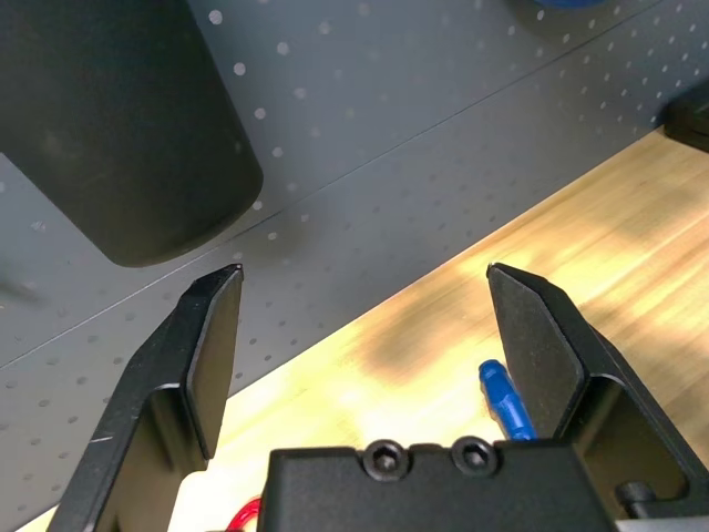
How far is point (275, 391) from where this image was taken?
34.7 centimetres

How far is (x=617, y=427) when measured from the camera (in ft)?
0.259

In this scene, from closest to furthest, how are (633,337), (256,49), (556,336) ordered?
(556,336) < (256,49) < (633,337)

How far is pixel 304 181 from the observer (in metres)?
0.277

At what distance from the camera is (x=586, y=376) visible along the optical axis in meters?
0.080

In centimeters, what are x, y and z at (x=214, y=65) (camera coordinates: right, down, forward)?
(-4.4, -6.5, 13.9)

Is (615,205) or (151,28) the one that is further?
(615,205)

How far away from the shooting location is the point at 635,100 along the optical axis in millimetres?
405

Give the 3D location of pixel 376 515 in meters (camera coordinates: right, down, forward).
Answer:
(0.003, 0.031, 0.054)

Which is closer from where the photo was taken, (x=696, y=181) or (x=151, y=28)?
(x=151, y=28)

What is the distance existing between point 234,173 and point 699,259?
0.380 metres

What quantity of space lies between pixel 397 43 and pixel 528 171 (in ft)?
0.627

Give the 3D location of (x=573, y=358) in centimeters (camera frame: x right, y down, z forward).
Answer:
(4.3, 1.7, 8.4)

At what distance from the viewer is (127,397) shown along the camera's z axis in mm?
77

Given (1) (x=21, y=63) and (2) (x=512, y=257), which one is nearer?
(1) (x=21, y=63)

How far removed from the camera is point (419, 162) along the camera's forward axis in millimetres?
315

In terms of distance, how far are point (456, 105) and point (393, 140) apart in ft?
0.177

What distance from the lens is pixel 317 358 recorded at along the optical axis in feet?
1.181

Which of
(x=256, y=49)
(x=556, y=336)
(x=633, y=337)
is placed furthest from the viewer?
(x=633, y=337)

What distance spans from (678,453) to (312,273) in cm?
27.1

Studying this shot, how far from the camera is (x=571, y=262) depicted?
371 mm

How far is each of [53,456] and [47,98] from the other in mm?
283

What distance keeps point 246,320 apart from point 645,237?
13.44 inches
